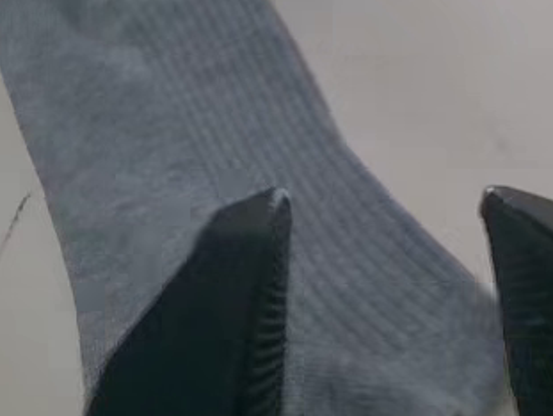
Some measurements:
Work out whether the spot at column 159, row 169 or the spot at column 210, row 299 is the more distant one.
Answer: In terms of distance to the camera, between the spot at column 159, row 169 and the spot at column 210, row 299 the larger belongs to the spot at column 159, row 169.
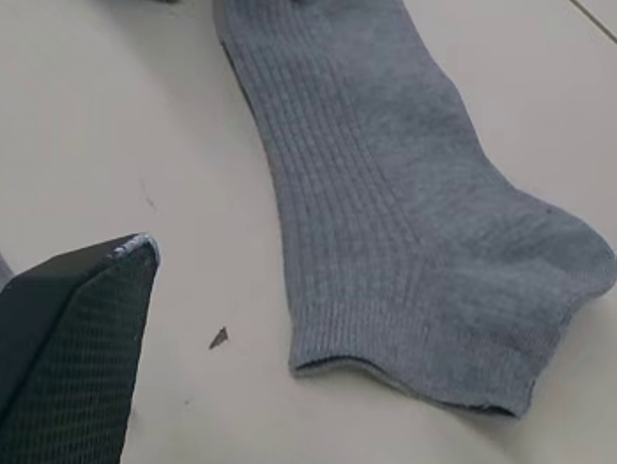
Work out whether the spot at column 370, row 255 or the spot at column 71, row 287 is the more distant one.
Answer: In terms of distance to the camera, between the spot at column 370, row 255 and the spot at column 71, row 287 the larger belongs to the spot at column 370, row 255.
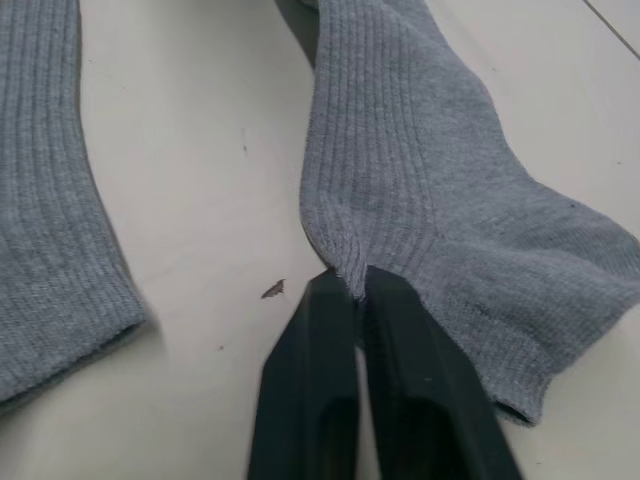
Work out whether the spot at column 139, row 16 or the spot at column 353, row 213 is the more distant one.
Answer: In terms of distance to the camera, between the spot at column 139, row 16 and the spot at column 353, row 213 the larger belongs to the spot at column 139, row 16.
